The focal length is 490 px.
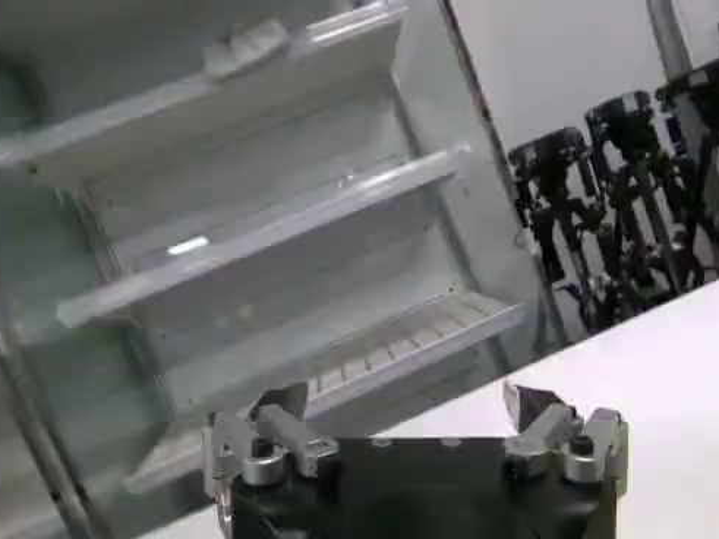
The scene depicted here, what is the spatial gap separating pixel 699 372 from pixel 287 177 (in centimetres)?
114.2

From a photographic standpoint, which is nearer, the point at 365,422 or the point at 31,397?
the point at 31,397

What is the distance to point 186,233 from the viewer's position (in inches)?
53.17

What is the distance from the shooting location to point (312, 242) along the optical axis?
4.476ft

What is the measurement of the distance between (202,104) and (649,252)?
3.775 ft

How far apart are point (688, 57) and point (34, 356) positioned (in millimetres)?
2146

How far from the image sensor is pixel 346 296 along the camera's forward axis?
137.8 cm

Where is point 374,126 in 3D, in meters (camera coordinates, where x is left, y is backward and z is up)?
(-0.044, -1.410, 0.415)

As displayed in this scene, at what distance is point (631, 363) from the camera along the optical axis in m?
0.49

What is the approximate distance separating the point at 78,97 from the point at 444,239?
3.455 ft

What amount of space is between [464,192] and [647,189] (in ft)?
1.70

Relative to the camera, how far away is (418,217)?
1.39 m

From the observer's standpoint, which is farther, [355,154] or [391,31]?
[355,154]

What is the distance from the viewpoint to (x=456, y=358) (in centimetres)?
138.7

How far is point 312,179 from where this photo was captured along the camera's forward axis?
139.3 centimetres

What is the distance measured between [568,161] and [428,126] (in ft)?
1.16

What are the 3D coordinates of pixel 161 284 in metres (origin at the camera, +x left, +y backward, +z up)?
(0.401, -0.996, -0.032)

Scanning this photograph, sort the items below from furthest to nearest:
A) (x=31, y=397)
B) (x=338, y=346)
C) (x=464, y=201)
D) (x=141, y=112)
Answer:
(x=338, y=346) → (x=464, y=201) → (x=141, y=112) → (x=31, y=397)

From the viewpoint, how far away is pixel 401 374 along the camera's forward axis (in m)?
1.01

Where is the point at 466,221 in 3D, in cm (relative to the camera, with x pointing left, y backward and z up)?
(-27.1, -121.7, 12.0)

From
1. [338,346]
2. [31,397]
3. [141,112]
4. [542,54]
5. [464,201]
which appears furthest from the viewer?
[542,54]

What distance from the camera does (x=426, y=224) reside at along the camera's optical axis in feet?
4.58
